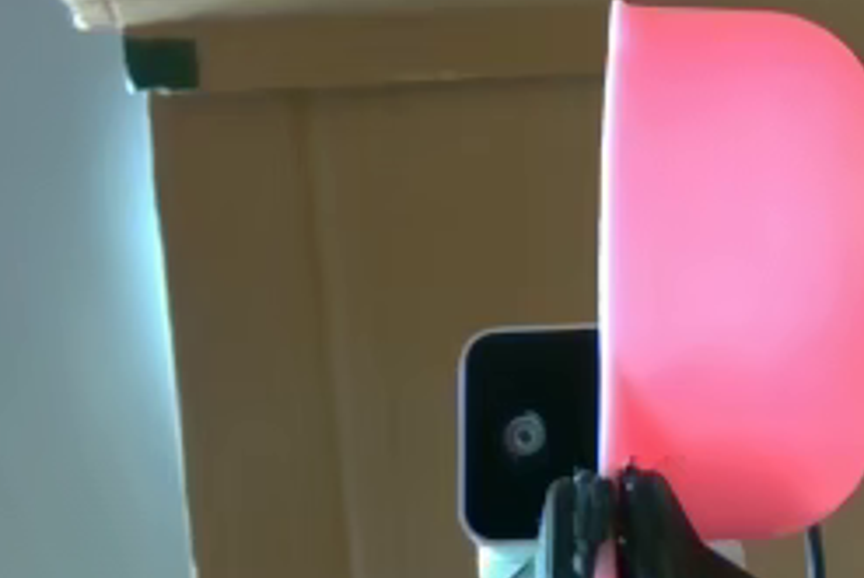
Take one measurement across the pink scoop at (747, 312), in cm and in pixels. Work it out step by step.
Physical size: about 6.4 cm
Edge pixels: (743, 538), (754, 13)
Size in the image = sqrt((754 - 743)^2 + (538 - 13)^2) = 525 px
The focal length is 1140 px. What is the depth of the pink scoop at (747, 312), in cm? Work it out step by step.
Distance = focal length * physical size / size in the image = 1140 * 6.4 / 525 = 13.9 cm
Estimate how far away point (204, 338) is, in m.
0.950
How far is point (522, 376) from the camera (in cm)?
21.3
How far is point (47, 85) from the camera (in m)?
2.236
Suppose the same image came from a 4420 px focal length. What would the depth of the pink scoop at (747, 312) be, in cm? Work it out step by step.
Distance = focal length * physical size / size in the image = 4420 * 6.4 / 525 = 53.9 cm
